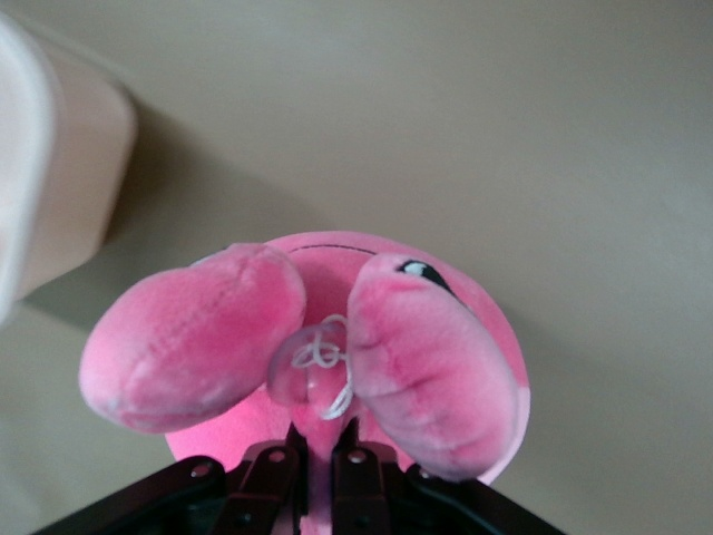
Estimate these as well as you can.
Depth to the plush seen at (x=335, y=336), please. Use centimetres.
13.0 centimetres
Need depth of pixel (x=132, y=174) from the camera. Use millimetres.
405 millimetres
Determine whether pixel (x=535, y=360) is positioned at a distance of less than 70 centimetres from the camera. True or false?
true
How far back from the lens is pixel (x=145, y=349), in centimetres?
10.5 centimetres
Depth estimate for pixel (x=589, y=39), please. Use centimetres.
34.7 centimetres
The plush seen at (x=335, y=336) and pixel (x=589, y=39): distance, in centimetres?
35.7 centimetres
